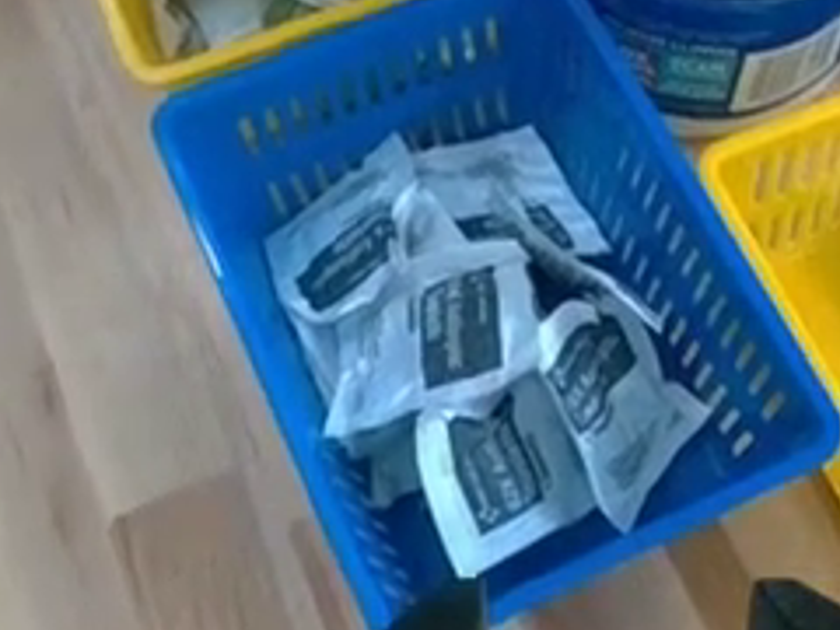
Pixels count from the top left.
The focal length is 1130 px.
(1) Robot gripper fingers open to 20 millimetres: is the white packet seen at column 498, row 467 narrow enough to fit between them? Return a boolean.
Solution: False
(2) If the slotted blue bin seen at column 484, row 57 is your reference, is the white packet up or down in this image?
Solution: Down
